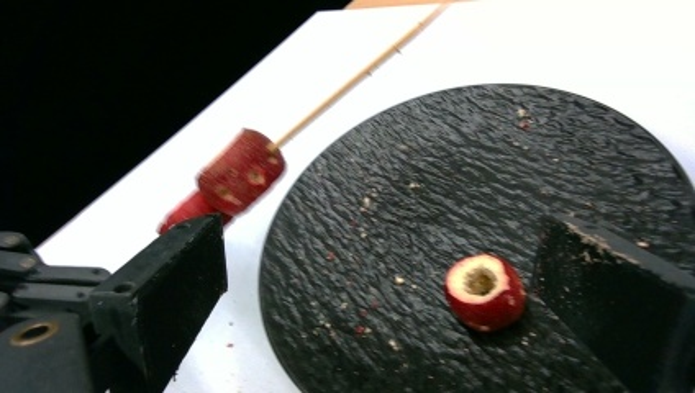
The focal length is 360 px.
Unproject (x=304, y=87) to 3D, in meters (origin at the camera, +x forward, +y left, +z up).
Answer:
(0.402, 0.048, 0.123)

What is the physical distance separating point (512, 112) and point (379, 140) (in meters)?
0.085

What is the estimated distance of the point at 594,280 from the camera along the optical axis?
71mm

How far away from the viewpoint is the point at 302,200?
24.1 centimetres

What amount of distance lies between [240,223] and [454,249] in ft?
0.588

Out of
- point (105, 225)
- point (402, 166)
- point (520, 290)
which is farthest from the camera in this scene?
point (105, 225)

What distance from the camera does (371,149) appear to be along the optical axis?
0.816ft

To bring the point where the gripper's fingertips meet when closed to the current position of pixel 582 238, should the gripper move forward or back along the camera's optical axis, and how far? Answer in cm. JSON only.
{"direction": "back", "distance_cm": 3.9}

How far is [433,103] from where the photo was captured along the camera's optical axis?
0.800 feet

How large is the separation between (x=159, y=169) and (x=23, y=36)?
42.8 centimetres

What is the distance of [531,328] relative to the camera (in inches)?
5.50

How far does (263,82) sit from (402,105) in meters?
0.270

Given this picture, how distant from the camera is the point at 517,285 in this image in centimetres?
13.9

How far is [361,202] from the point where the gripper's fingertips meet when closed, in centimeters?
11.7

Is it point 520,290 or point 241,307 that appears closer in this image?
point 520,290

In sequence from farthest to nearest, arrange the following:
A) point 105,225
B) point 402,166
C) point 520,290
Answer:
point 105,225
point 402,166
point 520,290

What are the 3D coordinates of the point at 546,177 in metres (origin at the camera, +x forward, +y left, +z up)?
(0.179, -0.101, 0.009)

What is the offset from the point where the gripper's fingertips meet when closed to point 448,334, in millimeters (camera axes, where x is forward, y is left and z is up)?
(41, -35, -54)

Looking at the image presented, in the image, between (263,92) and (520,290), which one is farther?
(263,92)

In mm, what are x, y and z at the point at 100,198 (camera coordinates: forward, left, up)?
(456, 317, -4)

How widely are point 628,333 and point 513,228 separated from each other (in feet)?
0.371

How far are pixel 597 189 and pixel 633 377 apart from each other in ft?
0.397

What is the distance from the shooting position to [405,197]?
0.216 metres

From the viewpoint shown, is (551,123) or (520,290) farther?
(551,123)

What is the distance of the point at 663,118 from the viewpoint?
0.186 m

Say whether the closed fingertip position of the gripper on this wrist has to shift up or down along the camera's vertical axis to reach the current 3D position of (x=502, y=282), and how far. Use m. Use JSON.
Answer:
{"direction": "down", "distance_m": 0.027}

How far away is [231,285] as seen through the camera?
0.249 meters
